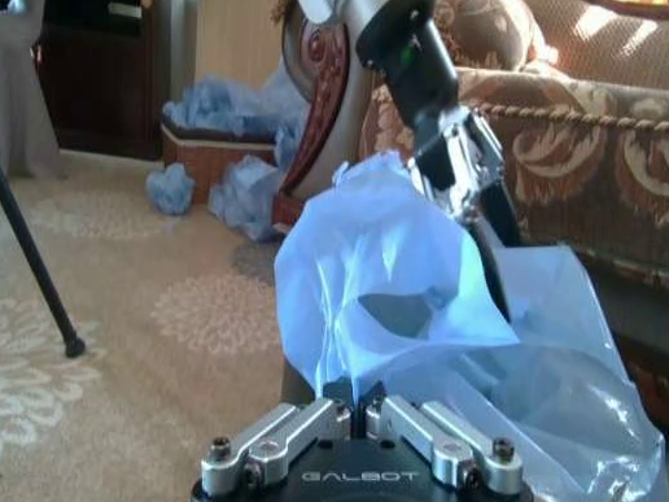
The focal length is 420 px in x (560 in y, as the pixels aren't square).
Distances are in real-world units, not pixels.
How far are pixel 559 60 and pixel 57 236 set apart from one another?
161.2cm

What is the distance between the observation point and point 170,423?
2.123 ft

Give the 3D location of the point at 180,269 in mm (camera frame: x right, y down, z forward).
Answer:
(-409, 36, 1110)

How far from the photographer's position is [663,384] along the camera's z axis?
0.703m

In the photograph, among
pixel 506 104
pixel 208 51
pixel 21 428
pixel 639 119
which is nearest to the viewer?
pixel 21 428

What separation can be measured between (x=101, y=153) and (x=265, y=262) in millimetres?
1271

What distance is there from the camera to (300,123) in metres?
1.701

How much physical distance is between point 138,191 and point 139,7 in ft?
2.956

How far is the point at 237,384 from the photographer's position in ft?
2.482

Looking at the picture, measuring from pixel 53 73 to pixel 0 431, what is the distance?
70.80 inches

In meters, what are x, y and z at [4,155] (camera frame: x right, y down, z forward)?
(-1.204, -0.262, 1.497)

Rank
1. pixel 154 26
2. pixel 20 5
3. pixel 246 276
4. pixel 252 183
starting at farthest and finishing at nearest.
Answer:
pixel 154 26 → pixel 20 5 → pixel 252 183 → pixel 246 276

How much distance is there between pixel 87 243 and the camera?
114.4 cm

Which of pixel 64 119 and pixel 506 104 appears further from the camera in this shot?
pixel 64 119

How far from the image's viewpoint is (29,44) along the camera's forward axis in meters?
1.522

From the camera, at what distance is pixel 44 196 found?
139.4cm

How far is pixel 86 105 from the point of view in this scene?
2.041m

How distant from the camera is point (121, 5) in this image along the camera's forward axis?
79.97 inches

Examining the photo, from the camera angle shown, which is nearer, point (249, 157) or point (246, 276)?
point (246, 276)

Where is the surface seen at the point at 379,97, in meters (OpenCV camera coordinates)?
(0.095, -0.245, 0.904)

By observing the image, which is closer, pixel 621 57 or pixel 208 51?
pixel 621 57

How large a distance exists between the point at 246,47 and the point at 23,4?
1311mm

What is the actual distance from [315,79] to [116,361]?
0.659 m
